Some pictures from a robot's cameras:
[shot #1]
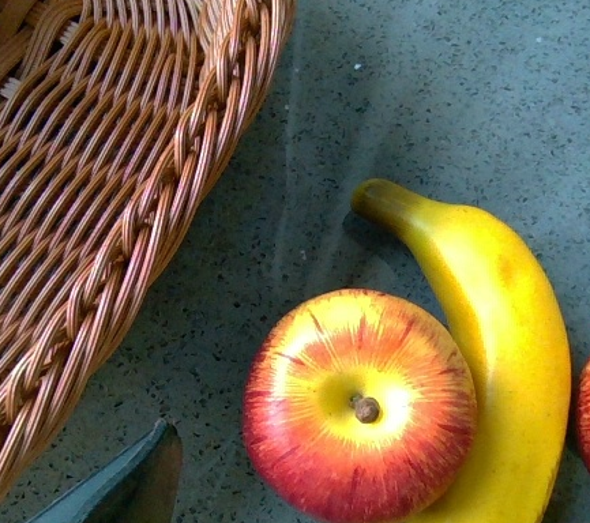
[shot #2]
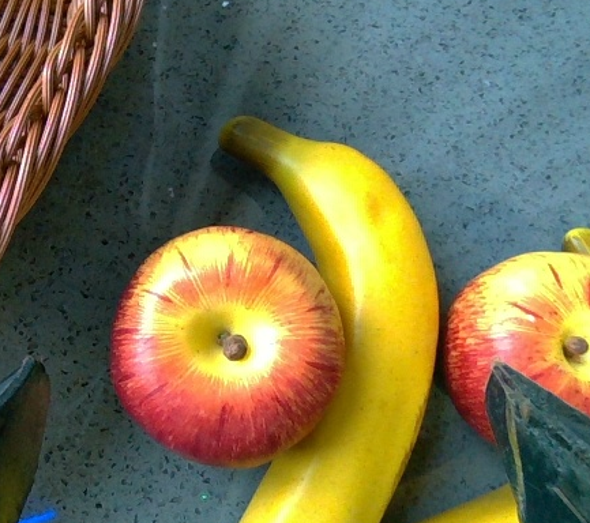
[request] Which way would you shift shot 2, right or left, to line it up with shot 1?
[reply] right
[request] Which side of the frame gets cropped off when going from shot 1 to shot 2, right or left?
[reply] left
